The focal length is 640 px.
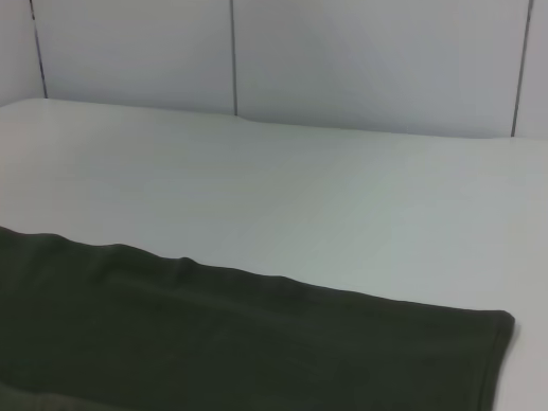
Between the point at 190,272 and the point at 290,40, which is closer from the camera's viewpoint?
the point at 190,272

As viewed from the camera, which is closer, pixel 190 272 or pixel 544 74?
pixel 190 272

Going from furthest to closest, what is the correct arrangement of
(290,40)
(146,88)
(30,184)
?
(146,88) → (290,40) → (30,184)

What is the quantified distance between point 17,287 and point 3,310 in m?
0.03

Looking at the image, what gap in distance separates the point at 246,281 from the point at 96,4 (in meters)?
0.67

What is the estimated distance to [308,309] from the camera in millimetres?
469

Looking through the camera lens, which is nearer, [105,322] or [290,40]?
[105,322]

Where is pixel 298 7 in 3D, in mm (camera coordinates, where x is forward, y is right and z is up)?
(861, 32, 263)

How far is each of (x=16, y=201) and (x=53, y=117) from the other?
14.18 inches

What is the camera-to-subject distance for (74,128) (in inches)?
37.12

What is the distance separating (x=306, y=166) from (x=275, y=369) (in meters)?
0.39

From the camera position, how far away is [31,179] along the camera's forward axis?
0.74m

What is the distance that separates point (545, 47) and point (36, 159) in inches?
24.95

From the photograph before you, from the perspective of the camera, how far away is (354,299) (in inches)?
18.95

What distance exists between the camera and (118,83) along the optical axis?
1042 millimetres

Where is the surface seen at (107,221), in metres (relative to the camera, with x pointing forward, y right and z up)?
(0.626, -0.163, -0.016)

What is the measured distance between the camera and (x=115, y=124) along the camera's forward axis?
955mm

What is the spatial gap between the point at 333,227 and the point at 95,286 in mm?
223

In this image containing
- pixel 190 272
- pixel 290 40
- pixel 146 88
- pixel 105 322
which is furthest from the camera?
pixel 146 88

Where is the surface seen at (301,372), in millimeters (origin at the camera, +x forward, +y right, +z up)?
(402, 17, -104)

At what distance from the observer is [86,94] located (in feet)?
3.56

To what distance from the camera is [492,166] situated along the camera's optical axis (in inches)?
29.54

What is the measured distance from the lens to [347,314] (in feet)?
1.52
